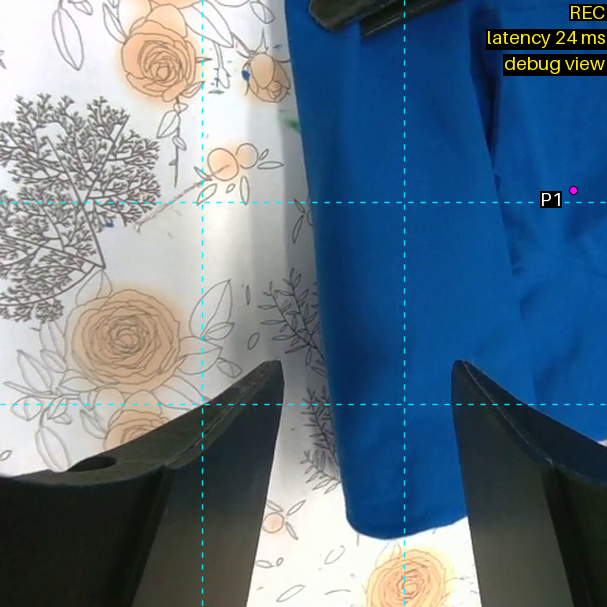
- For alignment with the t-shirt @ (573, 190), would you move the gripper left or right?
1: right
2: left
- 1
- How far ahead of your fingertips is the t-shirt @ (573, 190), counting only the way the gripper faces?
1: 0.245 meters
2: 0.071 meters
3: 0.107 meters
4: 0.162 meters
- 3
